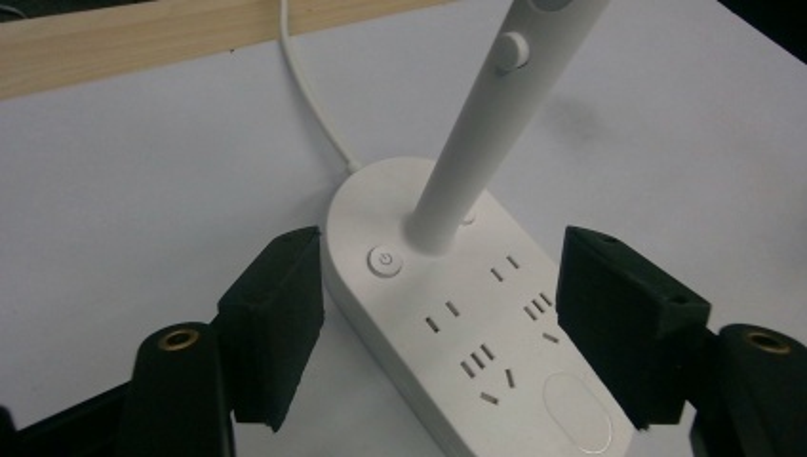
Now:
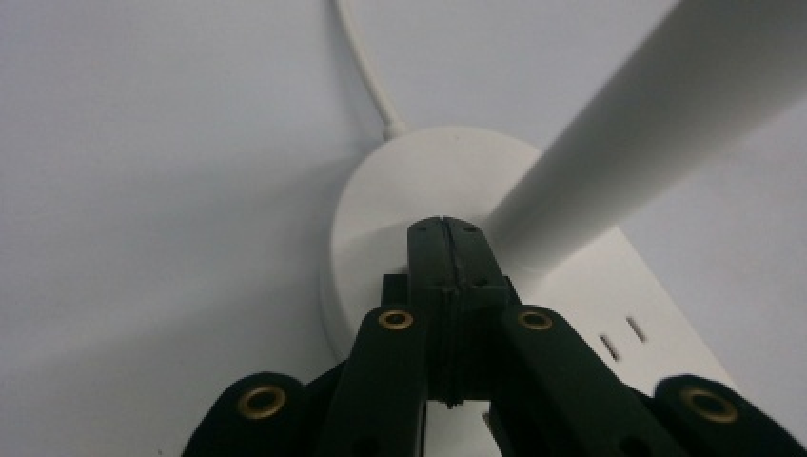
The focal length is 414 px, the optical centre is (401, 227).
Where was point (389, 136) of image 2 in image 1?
[349, 172]
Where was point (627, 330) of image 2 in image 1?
[507, 264]
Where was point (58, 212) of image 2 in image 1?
[156, 255]
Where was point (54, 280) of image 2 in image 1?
[167, 295]
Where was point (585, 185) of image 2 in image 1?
[447, 192]
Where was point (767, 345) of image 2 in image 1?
hidden
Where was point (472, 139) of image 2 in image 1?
[402, 166]
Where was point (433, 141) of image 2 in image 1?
[377, 172]
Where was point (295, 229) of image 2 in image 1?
hidden
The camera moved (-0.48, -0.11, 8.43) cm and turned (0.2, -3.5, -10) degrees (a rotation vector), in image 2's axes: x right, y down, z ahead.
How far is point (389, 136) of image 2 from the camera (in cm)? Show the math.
Match in image 1: (349, 172)
Lens distortion: small
Without the rotation = (349, 172) rotated by (-0.2, 3.5, 10) degrees = (385, 168)
Parallax in y = 168 − 136 = 32 px
Pixels from centre = 168 − 227 = -59 px
Depth = (focal length × move down − pixels from centre × move ahead) / parallax = (414 × (-0.11) − (-59) × 8.43) / 32 = (-45.54 − (-497.37)) / 32 = 451.83 / 32 = 14.1 cm
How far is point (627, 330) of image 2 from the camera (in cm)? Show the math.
Match in image 1: (507, 264)
Lens distortion: small
Without the rotation = (507, 264) rotated by (-0.2, 3.5, 10) degrees = (526, 286)
Parallax in x = 526 − 627 = -101 px
Pixels from centre = 526 − 401 = 125 px
Depth = (focal length × move right − pixels from centre × move ahead) / parallax = (414 × (-0.48) − 125 × 8.43) / (-101) = (-198.72 − 1053.75) / (-101) = -1252.47 / (-101) = 12.4 cm
